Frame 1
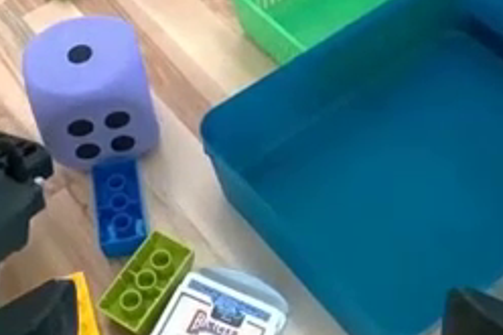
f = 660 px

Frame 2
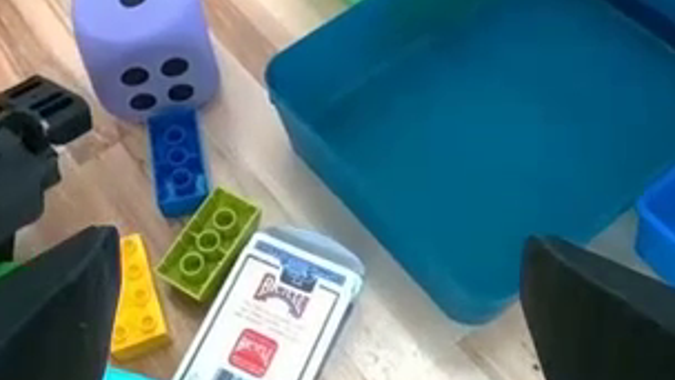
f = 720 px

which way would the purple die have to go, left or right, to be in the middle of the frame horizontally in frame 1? right
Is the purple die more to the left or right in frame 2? left
